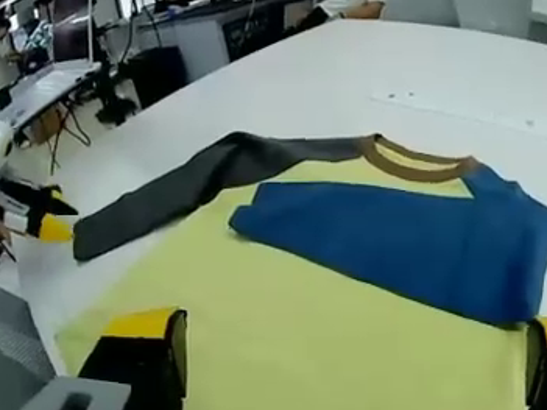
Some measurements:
Compute the depth of the blue sleeve seen at (401,239) in camera coordinates. I need it in inches.
10.6
Which sits further from the lens, the grey sleeve seen at (183,186) or pixel (321,276)?
grey sleeve seen at (183,186)
how far away is pixel (267,200) from the camera in this shot
I need it in inches.
13.6
Which is nearest the camera out of pixel (351,231) and pixel (519,378)?
pixel (519,378)
I'm wondering how far pixel (479,7) is from the grey sleeve seen at (183,186). I need it in inches.
101.2
